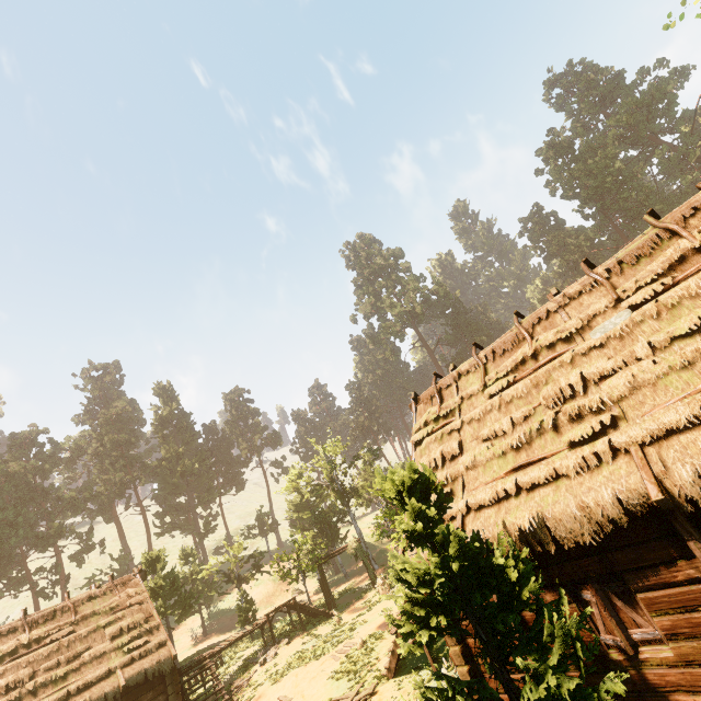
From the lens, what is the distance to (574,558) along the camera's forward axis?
269 inches

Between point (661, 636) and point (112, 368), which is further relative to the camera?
point (112, 368)

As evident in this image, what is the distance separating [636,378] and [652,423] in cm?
112

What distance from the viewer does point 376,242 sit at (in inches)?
3098

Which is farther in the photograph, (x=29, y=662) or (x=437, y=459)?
(x=29, y=662)

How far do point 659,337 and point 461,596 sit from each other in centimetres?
619

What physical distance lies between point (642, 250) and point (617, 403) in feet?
14.2

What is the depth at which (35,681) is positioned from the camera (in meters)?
14.9

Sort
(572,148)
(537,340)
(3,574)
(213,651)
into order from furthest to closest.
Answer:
(572,148) > (3,574) > (213,651) > (537,340)

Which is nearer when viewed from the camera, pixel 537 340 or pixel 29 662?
pixel 537 340

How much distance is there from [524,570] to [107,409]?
7012cm

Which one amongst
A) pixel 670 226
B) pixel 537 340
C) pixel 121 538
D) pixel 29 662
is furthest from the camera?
pixel 121 538

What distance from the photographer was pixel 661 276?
786cm

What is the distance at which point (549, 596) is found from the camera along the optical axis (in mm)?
7148

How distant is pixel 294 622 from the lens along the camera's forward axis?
25250mm

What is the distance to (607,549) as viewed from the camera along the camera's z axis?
6449 millimetres

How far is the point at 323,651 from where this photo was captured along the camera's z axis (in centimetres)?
1777

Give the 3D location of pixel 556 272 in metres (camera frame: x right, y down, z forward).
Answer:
(36.82, -13.96, 62.50)

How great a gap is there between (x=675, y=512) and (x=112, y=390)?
250ft

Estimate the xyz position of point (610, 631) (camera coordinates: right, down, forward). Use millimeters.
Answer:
(4766, 5148, 6422)

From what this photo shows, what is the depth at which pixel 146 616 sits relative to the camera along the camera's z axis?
1836 cm

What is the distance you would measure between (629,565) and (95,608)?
23.9m

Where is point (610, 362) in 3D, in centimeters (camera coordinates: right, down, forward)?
(554, 25, 747)
